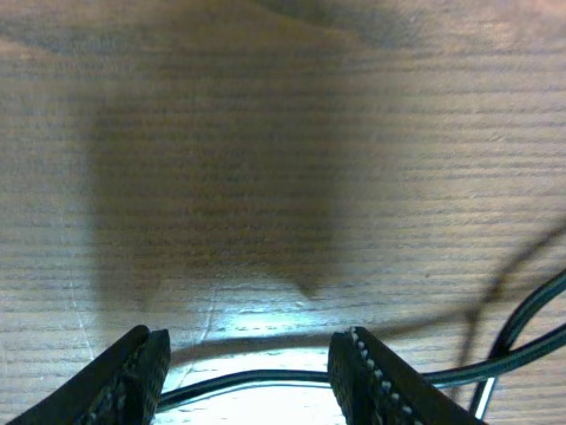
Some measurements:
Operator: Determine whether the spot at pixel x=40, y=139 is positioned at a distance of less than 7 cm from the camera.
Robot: No.
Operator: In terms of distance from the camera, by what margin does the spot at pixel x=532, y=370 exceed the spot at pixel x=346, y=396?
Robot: The gap is 4 cm.
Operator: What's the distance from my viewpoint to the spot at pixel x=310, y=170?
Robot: About 11 cm.
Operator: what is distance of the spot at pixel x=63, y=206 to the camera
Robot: Close to 10 cm.
